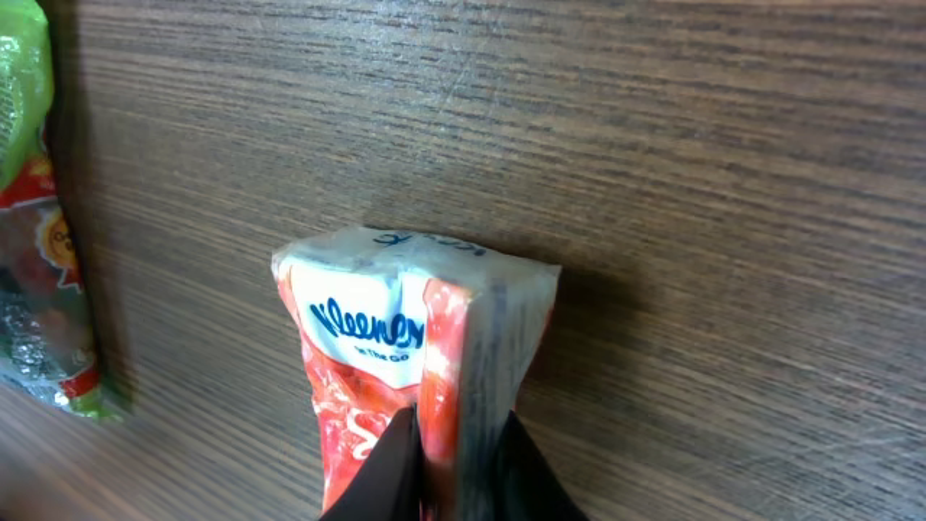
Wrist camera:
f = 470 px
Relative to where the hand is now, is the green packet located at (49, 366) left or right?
Left, judging by the image.

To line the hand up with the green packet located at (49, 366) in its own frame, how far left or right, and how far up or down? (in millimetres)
The gripper should go 149 millimetres left and 35 millimetres down.

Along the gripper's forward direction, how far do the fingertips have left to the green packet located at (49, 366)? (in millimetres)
Around 65 millimetres forward.

